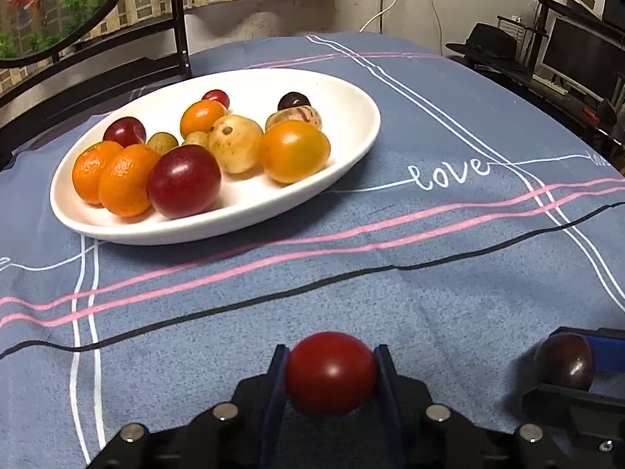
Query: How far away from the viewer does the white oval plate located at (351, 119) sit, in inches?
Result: The depth is 8.7 in.
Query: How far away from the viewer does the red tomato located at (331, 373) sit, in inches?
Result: The depth is 3.9 in.
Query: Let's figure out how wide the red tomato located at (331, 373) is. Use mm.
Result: Maybe 32 mm.
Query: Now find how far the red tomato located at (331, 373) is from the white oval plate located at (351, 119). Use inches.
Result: Just about 7.7 in.
